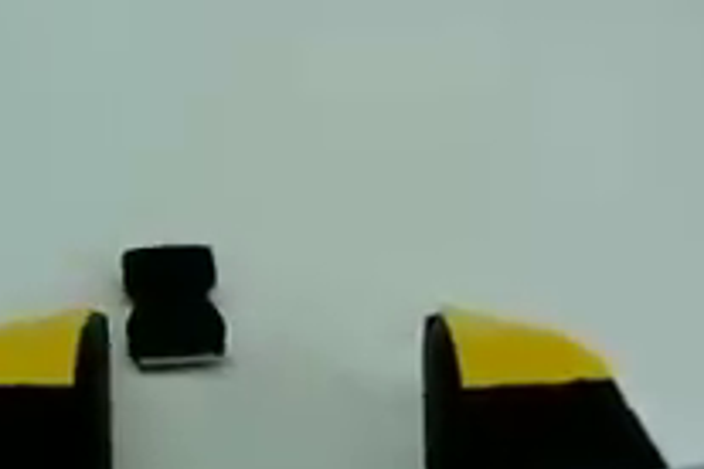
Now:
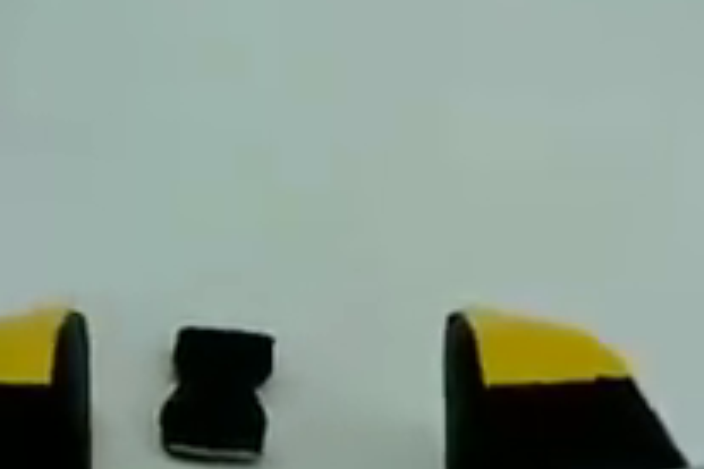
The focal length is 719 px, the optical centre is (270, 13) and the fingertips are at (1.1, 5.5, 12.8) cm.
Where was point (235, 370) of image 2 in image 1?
[181, 286]
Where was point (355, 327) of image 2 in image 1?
[294, 255]
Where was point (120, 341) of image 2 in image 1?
[68, 279]
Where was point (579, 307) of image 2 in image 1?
[509, 251]
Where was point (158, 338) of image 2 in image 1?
[108, 268]
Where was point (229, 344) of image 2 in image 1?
[170, 259]
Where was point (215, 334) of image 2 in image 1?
[156, 252]
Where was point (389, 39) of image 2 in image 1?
out of view
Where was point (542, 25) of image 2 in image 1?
out of view
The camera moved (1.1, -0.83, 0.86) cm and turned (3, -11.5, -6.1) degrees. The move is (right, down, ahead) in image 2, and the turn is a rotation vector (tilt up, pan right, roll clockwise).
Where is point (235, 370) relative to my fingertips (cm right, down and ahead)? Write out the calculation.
Match in image 1: (181, 286)
Lens distortion: noticeable, but triangulation still works here
With the camera's turn undone = (181, 286) rotated by (-3, 11.5, 6.1) degrees = (294, 324)
Shift in x = 294 - 235 = 59 px
Pixels from centre = 294 - 270 = 24 px
Depth = (focal length * move right - pixels from centre * move ahead) / shift = (719 * 1.1 - 24 * 0.86) / 59 = (790.9 - 20.64) / 59 = 770.26 / 59 = 13.1 cm
Right of the camera: about -0.7 cm
Down from the camera: about 7.2 cm
From the fingertips = (right, down, depth) - fingertips = (-0.7, 7.2, 13.1) - (1.1, 5.5, 12.8) = (-1.8, 1.7, 0.3) cm
Would the fingertips close on that exact spot? maybe
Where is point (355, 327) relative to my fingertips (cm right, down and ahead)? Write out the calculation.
Match in image 1: (294, 255)
Lens distortion: too large to triangulate
Estimated depth: about 15.3 cm
Right of the camera: about 2.0 cm
Down from the camera: about 7.2 cm
From the fingertips = (right, down, depth) - fingertips = (2.0, 7.2, 15.3) - (1.1, 5.5, 12.8) = (0.9, 1.7, 2.5) cm
Would the fingertips close on that exact spot? no
